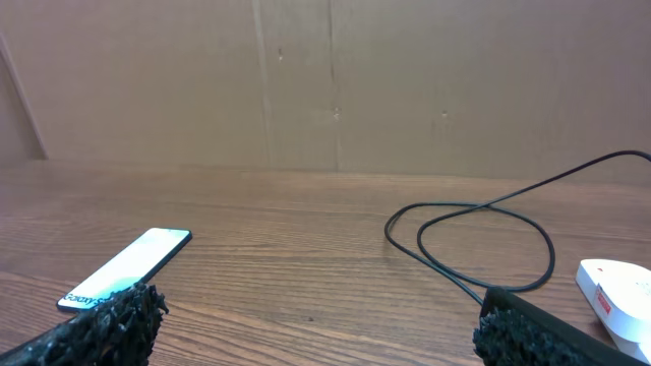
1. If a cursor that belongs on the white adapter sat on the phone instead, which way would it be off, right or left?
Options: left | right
left
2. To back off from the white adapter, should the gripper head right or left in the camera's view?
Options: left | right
left
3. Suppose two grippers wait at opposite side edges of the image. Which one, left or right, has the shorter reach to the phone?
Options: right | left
left
